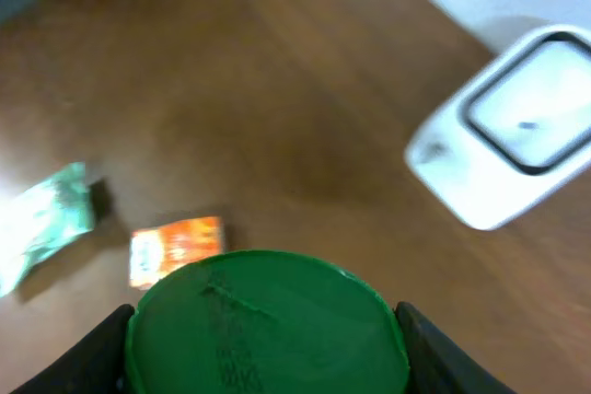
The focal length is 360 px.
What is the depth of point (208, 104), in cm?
37.9
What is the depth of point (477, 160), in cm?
25.1
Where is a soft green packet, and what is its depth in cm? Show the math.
Location: (45, 219)
Edge pixels: (15, 200), (55, 252)
Size in pixels = sqrt((55 - 15)^2 + (252 - 200)^2) = 66 px
Physical size: about 6.0 cm
Depth = focal length * physical size / size in pixels = 360 * 6.0 / 66 = 32.7 cm
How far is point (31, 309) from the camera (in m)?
0.334
